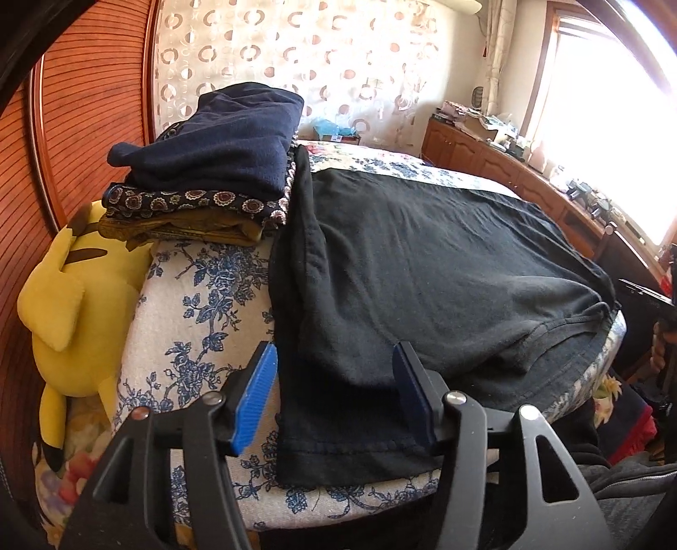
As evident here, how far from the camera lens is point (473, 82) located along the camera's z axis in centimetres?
163.7

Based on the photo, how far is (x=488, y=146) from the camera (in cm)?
136.9

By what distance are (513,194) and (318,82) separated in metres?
1.755

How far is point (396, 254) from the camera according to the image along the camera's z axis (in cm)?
21.3

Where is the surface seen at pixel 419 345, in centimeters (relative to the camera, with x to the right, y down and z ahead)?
(4.8, 3.6, 14.2)

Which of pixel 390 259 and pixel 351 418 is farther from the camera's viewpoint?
pixel 390 259

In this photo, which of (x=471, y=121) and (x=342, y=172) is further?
(x=471, y=121)

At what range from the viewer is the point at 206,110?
253 mm

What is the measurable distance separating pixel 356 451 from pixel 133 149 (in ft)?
0.856

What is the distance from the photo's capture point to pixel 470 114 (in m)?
1.444

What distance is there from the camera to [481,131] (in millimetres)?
1417

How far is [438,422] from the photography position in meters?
0.060

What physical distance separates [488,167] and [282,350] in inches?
72.56

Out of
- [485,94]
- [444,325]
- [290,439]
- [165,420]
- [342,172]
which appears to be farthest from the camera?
[485,94]

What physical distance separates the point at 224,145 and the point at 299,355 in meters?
0.160

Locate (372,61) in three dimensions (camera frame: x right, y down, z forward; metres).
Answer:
(0.282, -1.691, 1.456)

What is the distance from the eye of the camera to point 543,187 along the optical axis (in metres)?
1.042
